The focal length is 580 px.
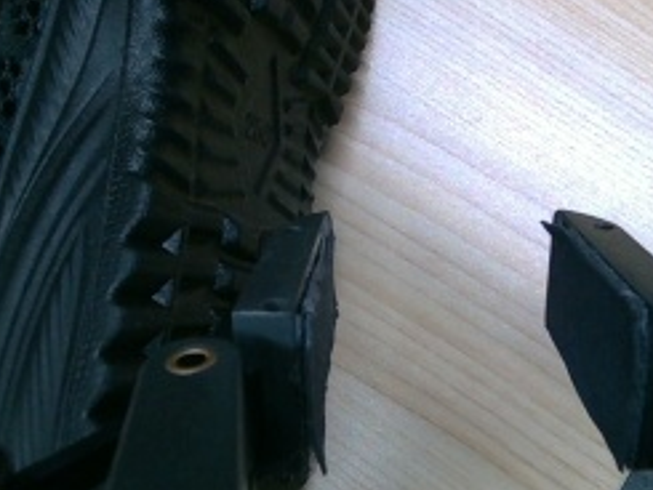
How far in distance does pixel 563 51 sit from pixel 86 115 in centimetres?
14.9

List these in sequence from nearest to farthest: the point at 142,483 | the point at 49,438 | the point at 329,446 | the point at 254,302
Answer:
the point at 142,483 → the point at 254,302 → the point at 49,438 → the point at 329,446

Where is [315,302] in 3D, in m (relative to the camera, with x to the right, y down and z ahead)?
(-0.001, 0.008, 0.081)

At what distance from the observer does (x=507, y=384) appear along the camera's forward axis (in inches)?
6.65

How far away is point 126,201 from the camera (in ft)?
0.34

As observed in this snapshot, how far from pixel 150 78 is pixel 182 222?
0.088 ft

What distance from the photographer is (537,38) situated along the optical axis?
0.613ft

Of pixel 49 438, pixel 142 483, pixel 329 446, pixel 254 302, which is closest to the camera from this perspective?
pixel 142 483

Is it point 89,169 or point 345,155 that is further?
point 345,155

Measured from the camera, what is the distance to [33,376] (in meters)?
0.10

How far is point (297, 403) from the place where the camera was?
0.249ft

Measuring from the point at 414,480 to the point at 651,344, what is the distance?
0.12 meters

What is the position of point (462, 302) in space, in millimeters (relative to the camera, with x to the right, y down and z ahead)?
(42, 18, 176)

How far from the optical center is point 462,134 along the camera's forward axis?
18.5 cm

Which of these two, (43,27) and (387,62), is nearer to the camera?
(43,27)

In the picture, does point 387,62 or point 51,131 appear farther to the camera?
point 387,62

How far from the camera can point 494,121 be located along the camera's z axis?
184 mm

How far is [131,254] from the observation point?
0.10 meters

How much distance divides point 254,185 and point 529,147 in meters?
0.09

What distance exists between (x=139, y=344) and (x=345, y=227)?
9.3 centimetres

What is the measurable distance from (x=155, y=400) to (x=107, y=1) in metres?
0.08

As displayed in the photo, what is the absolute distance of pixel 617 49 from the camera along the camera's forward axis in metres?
0.18

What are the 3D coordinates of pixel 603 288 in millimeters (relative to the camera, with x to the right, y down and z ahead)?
(39, 6, 78)
